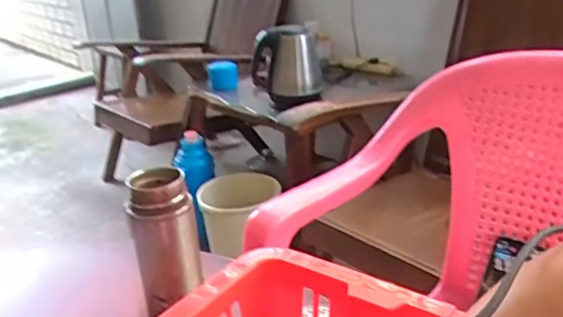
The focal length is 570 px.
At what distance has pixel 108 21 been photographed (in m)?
2.55

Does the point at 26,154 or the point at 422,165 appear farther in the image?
the point at 26,154

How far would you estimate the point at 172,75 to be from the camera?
196.4 centimetres

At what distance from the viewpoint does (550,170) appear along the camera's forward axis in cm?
78.7

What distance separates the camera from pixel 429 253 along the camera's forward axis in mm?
1175

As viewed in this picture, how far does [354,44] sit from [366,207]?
2.460ft

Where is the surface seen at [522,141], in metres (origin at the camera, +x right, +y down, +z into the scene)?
(0.339, -0.024, 0.800)

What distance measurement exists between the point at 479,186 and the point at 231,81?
0.95 m

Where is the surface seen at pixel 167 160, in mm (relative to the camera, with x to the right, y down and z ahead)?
(-392, 9, 1945)

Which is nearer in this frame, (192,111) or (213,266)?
(213,266)

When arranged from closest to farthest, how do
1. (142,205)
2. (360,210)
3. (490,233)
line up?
(142,205) → (490,233) → (360,210)

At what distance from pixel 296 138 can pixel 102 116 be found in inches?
34.28

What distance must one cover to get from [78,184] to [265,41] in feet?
3.28

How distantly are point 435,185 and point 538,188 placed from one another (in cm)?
58.7

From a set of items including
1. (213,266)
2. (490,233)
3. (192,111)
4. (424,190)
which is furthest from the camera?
(192,111)

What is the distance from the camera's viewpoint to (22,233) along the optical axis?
1643mm

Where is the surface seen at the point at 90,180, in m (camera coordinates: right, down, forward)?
(-0.690, 0.078, 2.049)

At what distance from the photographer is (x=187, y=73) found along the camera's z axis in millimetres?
1689

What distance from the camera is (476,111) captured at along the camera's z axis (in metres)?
0.84

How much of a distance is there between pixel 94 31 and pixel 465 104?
2244 millimetres

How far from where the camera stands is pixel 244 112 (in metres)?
1.50

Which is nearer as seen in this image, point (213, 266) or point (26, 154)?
point (213, 266)

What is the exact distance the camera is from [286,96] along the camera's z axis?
142.6cm
